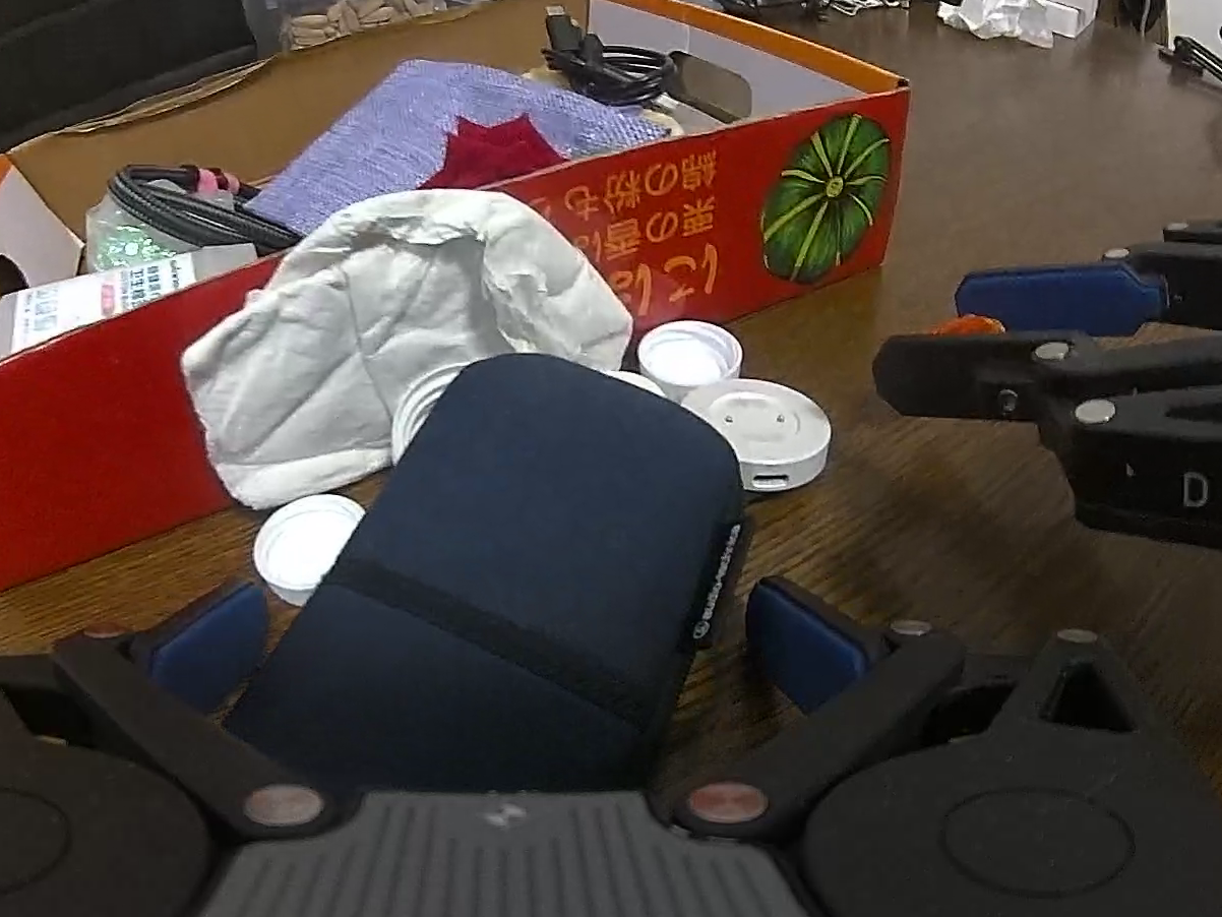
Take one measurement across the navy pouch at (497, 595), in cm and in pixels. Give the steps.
Actual size ≈ 6.6 cm
Edge pixels: (364, 517), (676, 700)
Apparent size = √((676 - 364)² + (700 - 517)²) = 362 px
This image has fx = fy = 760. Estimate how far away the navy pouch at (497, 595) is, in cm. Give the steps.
Distance = focal length × actual size / apparent size = 760 × 6.6 / 362 = 13.9 cm
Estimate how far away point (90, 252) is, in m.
0.253
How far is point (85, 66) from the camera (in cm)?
38.0
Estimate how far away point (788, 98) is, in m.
0.265
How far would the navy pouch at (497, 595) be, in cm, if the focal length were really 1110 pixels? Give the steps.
Distance = focal length × actual size / apparent size = 1110 × 6.6 / 362 = 20.2 cm
